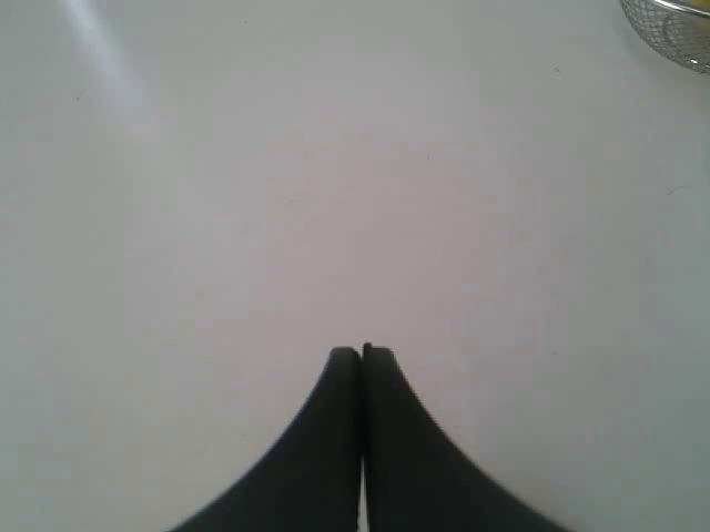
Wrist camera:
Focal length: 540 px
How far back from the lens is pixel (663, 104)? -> about 0.344 metres
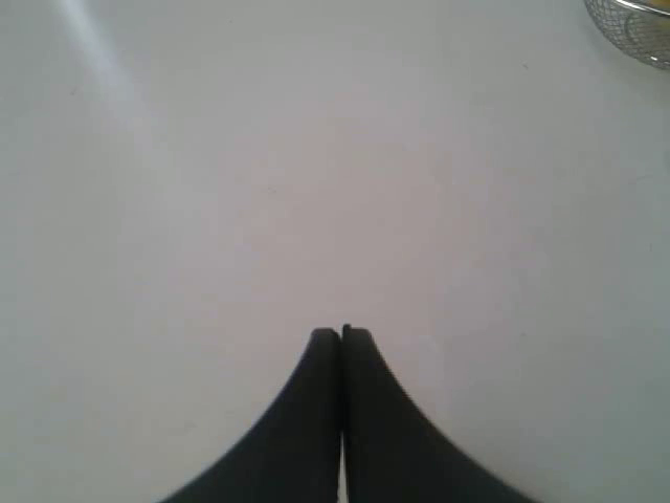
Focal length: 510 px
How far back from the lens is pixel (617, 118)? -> about 0.332 metres
